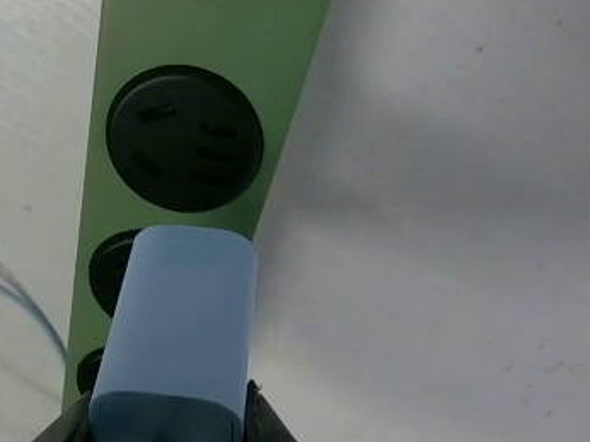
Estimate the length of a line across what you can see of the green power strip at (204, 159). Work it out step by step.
Real size: about 4.5 cm
Edge pixels: (89, 148), (275, 167)
Apparent size = sqrt((275 - 89)^2 + (167 - 148)^2) = 187 px
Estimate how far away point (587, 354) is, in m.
0.212
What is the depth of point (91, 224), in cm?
17.5
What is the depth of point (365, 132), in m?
0.175
